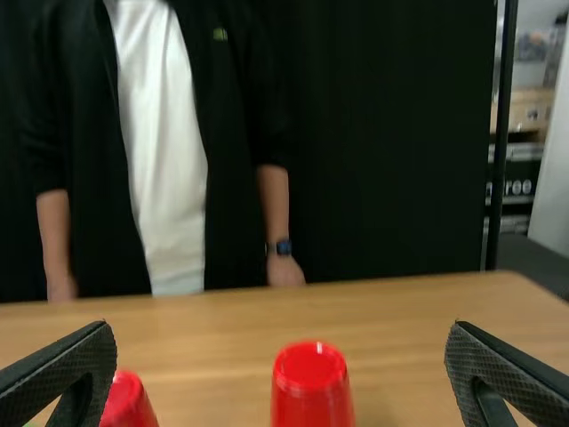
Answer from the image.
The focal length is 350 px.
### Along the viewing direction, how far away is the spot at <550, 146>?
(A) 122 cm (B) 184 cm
B

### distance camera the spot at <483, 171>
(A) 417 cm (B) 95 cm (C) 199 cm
B

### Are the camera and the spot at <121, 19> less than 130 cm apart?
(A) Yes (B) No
A

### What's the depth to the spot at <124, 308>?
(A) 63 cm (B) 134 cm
A

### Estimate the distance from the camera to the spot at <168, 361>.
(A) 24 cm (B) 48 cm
B

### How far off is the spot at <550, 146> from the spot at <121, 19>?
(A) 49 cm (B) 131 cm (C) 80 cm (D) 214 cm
D

